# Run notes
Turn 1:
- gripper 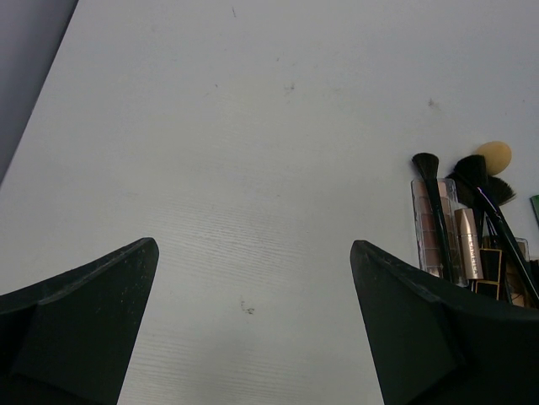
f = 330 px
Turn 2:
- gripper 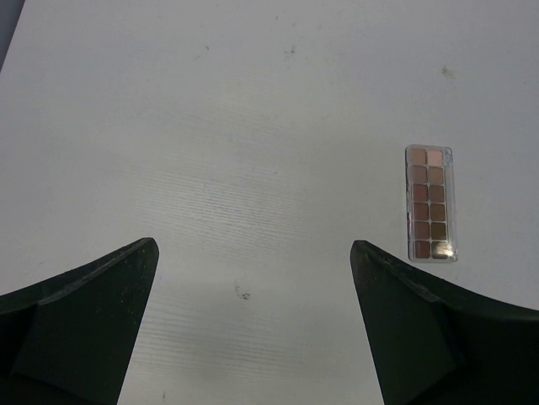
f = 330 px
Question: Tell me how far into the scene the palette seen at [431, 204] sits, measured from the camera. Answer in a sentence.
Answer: The distance between the lens and the palette seen at [431, 204] is 35 centimeters.

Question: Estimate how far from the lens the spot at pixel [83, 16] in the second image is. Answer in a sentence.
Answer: The z-distance from the camera to the spot at pixel [83, 16] in the second image is 34 centimeters.

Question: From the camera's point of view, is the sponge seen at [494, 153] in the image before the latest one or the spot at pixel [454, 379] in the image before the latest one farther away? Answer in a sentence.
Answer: From the camera's viewpoint, the farther of the spot at pixel [454, 379] in the image before the latest one and the sponge seen at [494, 153] in the image before the latest one is the sponge seen at [494, 153] in the image before the latest one.

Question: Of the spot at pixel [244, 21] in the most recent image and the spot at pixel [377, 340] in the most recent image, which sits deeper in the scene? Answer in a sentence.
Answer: When the spot at pixel [244, 21] in the most recent image and the spot at pixel [377, 340] in the most recent image are compared by camera distance, the farther is the spot at pixel [244, 21] in the most recent image.

